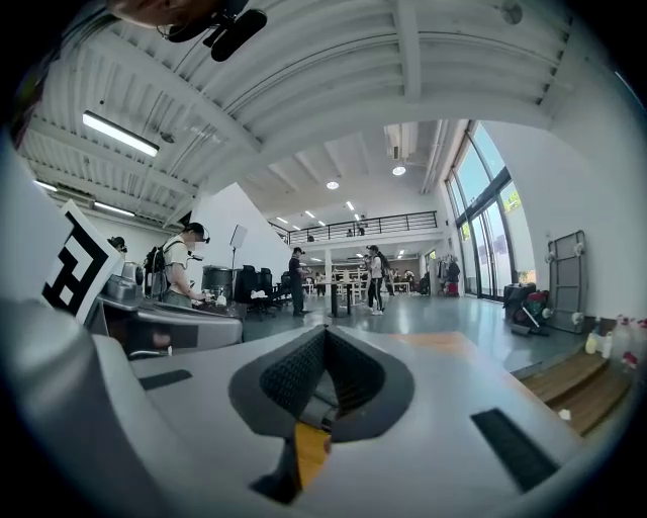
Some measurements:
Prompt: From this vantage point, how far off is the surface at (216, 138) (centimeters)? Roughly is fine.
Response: The distance between the lens and the surface at (216, 138) is 148 centimeters.

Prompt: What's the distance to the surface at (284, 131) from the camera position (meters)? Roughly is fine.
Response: The z-distance from the camera to the surface at (284, 131) is 1.55 meters.

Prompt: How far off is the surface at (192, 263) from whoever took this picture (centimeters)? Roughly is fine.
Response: From the viewpoint of this photo, the surface at (192, 263) is 220 centimeters away.

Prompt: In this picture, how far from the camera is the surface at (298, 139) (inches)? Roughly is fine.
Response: The distance between the lens and the surface at (298, 139) is 58 inches.

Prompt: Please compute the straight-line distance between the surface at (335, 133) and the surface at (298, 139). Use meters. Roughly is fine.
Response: The distance separating the surface at (335, 133) and the surface at (298, 139) is roughly 0.41 meters.

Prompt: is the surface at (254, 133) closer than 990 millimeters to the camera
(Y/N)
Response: N

